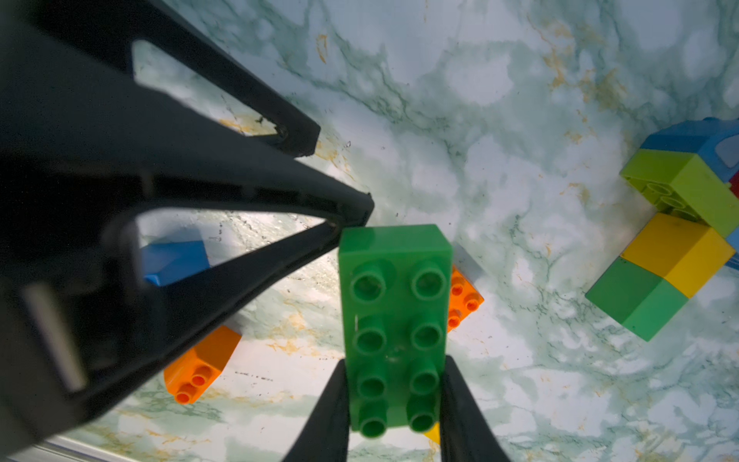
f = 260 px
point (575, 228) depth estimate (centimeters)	19
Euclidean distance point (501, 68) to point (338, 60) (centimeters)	9
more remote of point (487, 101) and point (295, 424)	point (295, 424)
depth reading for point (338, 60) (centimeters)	14
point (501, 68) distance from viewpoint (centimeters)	15
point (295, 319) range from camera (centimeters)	18
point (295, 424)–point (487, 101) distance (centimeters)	27
